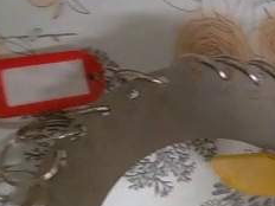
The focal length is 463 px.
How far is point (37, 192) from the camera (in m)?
0.16
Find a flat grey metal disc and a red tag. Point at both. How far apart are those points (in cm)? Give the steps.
Flat grey metal disc: pixel (213, 106), depth ≈ 16.1 cm
Red tag: pixel (38, 82), depth ≈ 17.5 cm
Offset in the image plane ≈ 6.7 cm
Depth offset = 17.5 - 16.1 = 1.4 cm
Straight-line distance = √(offset in the image plane² + depth offset²) = √(6.7² + 1.4²) = 6.8 cm
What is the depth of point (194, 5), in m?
0.21
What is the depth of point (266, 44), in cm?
22.9
